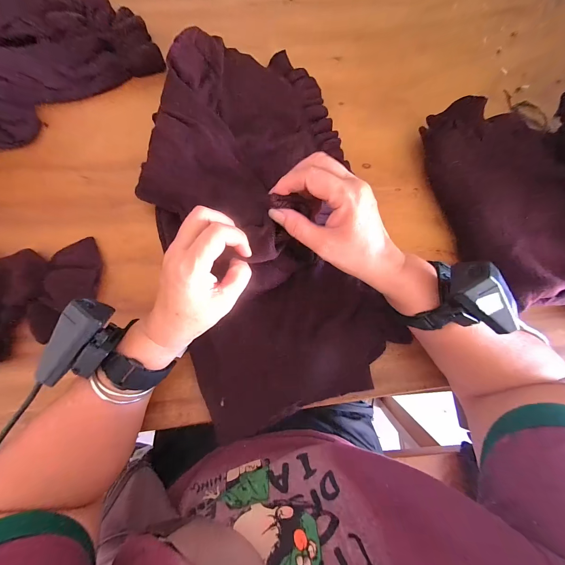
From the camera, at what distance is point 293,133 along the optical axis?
1.267 ft

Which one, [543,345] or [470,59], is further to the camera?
[470,59]

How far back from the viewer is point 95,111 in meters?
0.385

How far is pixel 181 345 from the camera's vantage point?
0.235 meters

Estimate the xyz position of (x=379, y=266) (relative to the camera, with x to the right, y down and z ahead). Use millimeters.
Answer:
(83, -13, 227)

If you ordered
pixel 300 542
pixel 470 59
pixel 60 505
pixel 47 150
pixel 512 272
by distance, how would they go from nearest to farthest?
pixel 300 542 → pixel 60 505 → pixel 512 272 → pixel 47 150 → pixel 470 59

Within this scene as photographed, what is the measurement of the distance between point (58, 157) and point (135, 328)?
307mm

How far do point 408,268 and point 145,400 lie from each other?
0.279m

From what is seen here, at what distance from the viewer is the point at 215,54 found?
1.213 feet

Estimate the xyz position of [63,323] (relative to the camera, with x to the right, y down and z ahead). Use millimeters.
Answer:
(-169, 31, 207)

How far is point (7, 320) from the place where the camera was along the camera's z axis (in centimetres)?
28.0

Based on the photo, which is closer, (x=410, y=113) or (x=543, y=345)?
(x=543, y=345)

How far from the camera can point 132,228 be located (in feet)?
1.175

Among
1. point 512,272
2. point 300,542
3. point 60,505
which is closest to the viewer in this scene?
point 300,542

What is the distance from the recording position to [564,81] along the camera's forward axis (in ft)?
1.470

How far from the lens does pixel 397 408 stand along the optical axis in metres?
0.836

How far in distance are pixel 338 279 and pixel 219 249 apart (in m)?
0.169

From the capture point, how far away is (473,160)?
0.370m

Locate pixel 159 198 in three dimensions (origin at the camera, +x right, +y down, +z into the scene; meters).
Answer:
(-0.155, -0.105, 0.336)

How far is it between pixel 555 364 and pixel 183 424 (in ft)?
1.217

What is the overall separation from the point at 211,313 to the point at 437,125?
412 mm

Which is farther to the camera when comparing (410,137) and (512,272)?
(410,137)

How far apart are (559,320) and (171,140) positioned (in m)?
0.560
